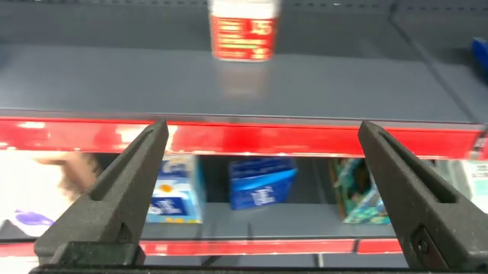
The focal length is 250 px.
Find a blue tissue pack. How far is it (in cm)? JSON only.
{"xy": [263, 175], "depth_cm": 51.5}
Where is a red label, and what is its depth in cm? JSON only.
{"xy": [242, 36], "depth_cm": 31.2}
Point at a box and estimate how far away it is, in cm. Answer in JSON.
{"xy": [178, 194], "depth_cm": 48.4}
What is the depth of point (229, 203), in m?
0.625
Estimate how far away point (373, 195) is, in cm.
48.3
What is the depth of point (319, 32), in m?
0.396
